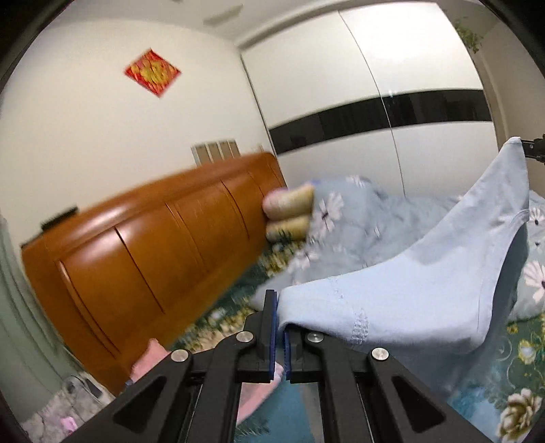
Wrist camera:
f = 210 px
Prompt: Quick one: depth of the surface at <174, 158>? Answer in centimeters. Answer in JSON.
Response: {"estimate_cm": 103.1}

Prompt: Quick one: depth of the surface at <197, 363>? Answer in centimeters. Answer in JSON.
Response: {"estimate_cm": 5.9}

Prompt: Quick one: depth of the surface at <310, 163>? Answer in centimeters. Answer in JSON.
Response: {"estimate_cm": 178.6}

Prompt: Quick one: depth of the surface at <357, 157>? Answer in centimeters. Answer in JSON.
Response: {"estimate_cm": 156.7}

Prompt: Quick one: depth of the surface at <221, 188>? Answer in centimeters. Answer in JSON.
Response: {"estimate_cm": 110.9}

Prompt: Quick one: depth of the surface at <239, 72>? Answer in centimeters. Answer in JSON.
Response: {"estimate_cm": 151.8}

